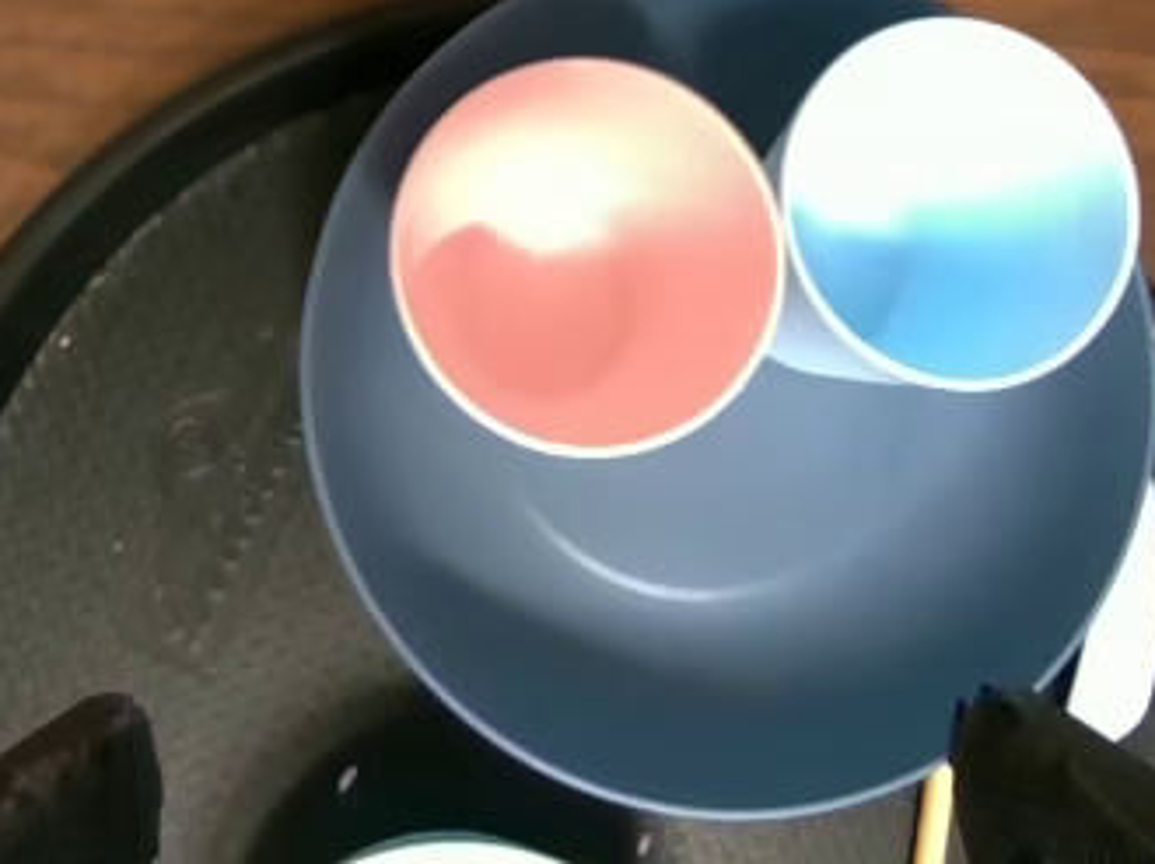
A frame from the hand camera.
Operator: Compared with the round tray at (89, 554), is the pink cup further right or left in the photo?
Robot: right
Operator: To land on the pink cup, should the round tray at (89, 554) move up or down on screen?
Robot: up
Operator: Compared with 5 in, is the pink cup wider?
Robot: no
